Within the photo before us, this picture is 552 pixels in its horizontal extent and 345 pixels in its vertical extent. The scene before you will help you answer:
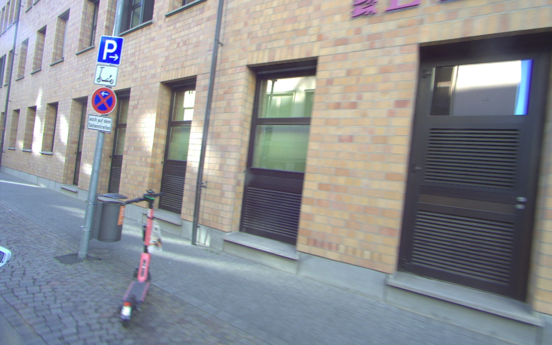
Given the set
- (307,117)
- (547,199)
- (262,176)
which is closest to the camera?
(547,199)

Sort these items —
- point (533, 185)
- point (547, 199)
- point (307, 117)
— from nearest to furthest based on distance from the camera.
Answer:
point (547, 199) < point (533, 185) < point (307, 117)

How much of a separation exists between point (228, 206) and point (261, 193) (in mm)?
690

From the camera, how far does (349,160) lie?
4.33 m

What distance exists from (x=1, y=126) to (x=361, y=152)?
76.6ft

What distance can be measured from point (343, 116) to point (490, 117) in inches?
75.5

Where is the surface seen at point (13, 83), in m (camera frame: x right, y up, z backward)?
(-15.37, 5.40, -16.53)

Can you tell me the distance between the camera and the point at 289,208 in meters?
5.23

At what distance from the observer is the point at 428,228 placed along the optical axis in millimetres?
4060

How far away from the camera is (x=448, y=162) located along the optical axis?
13.2 ft

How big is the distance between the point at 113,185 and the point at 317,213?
758cm

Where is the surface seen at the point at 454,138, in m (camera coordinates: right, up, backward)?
(2.48, 0.57, -3.98)

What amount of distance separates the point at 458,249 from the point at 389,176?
132 cm

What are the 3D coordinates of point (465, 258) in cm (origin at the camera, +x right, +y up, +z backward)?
(255, -102, -386)

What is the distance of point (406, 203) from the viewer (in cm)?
422

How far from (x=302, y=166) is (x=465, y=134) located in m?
2.58

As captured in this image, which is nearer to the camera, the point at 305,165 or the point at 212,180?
the point at 305,165

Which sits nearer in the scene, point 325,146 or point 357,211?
point 357,211

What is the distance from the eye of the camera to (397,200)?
3957mm

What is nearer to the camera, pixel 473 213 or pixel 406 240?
pixel 473 213

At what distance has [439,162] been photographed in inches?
161

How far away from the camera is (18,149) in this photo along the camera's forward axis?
49.0 feet

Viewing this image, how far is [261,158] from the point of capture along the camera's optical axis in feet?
19.1
